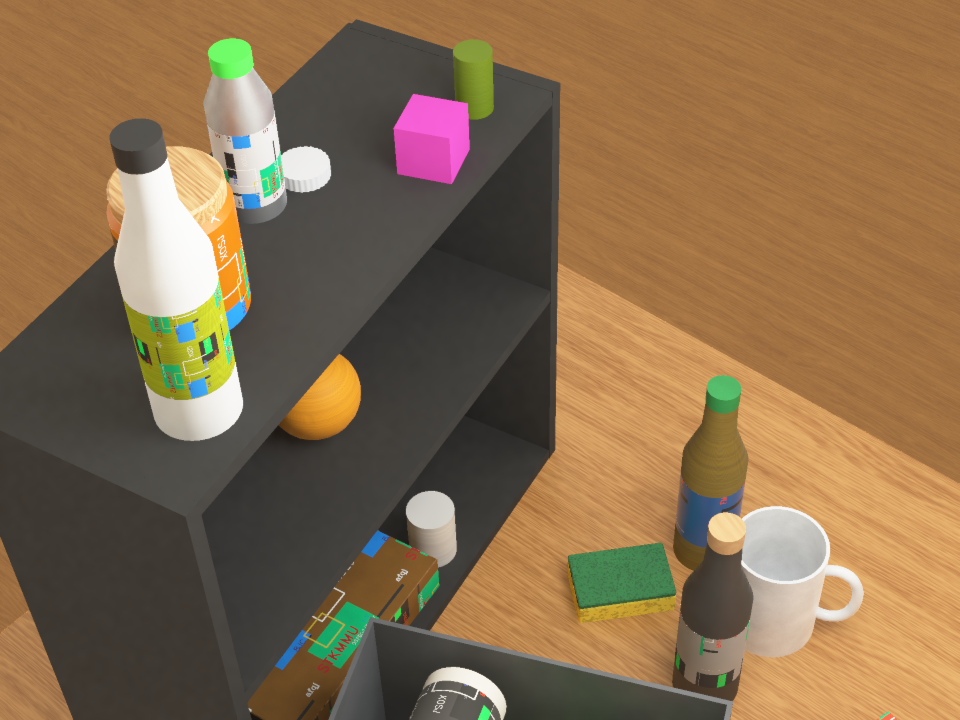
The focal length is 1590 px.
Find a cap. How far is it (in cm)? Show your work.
Pixel: (305, 169)
Edges: (283, 172), (329, 165)
Size in pixels = √((329 − 283)² + (172 − 165)²) = 47 px
Actual size ≈ 3.6 cm
Depth = focal length × actual size / size in pixels = 1590 × 3.6 / 47 = 121.8 cm
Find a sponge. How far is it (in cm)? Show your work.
Pixel: (621, 582)
Edges: (571, 589), (671, 575)
Size in pixels = √((671 − 571)² + (589 − 575)²) = 101 px
Actual size ≈ 9.6 cm
Depth = focal length × actual size / size in pixels = 1590 × 9.6 / 101 = 151.1 cm
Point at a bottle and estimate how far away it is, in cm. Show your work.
Pixel: (172, 294)
Edges: (120, 288), (216, 269)
Size in pixels = √((216 − 120)² + (288 − 269)²) = 98 px
Actual size ≈ 5.9 cm
Depth = focal length × actual size / size in pixels = 1590 × 5.9 / 98 = 95.7 cm
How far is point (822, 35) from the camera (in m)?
3.428
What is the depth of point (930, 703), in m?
1.426
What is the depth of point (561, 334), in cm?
175.9
